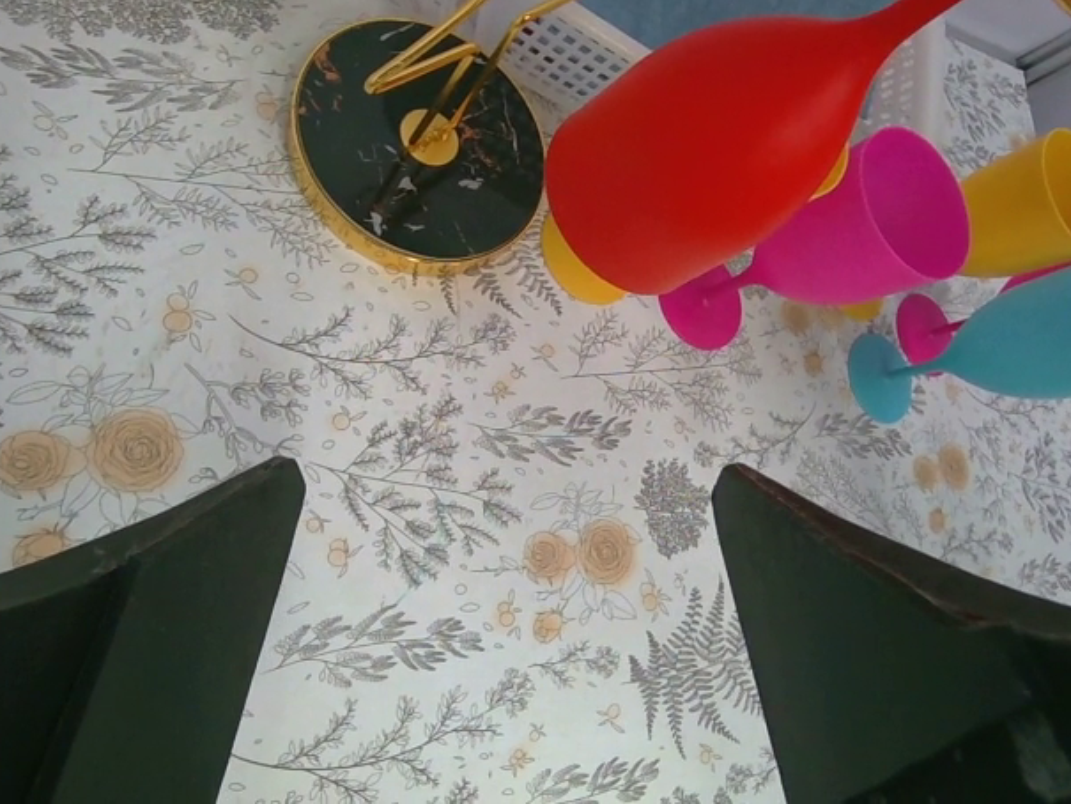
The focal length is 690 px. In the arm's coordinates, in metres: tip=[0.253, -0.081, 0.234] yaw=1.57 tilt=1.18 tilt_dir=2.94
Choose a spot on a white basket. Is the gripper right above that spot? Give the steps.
White basket: at (569, 52)
Going straight down, the gripper lands at: (309, 526)
Gap right in the image ≈ 0.109 m
Gap up in the image ≈ 0.262 m
Image right, in the arm's axes = (cos(yaw), sin(yaw)) = (cos(1.57), sin(1.57)) = (0.001, 1.000)
Image up, in the arm's axes = (-sin(yaw), cos(yaw)) = (-1.000, 0.001)
Move = gap right * image right + gap up * image up = 0.109 * (0.001, 1.000) + 0.262 * (-1.000, 0.001) = (-0.262, 0.109) m
New position = tip + move = (0.253, -0.081) + (-0.262, 0.109) = (-0.009, 0.028) m
Length of the move = sqrt((-0.262)^2 + 0.109^2) = 0.284 m
Lined up (within 0.02 m)? 0.284 >= 0.02, so no
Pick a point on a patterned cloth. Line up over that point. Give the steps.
Patterned cloth: at (501, 592)
Going straight down, the gripper lands at: (309, 526)
Gap right in the image ≈ 0.107 m
Gap up in the image ≈ -0.033 m
Image right, in the arm's axes = (cos(yaw), sin(yaw)) = (cos(1.57), sin(1.57)) = (0.001, 1.000)
Image up, in the arm's axes = (-sin(yaw), cos(yaw)) = (-1.000, 0.001)
Move = gap right * image right + gap up * image up = 0.107 * (0.001, 1.000) + (-0.033) * (-1.000, 0.001) = (0.033, 0.107) m
New position = tip + move = (0.253, -0.081) + (0.033, 0.107) = (0.286, 0.026) m
Length of the move = sqrt(0.033^2 + 0.107^2) = 0.112 m
Lined up already (within 0.02 m)? 0.112 >= 0.02, so no
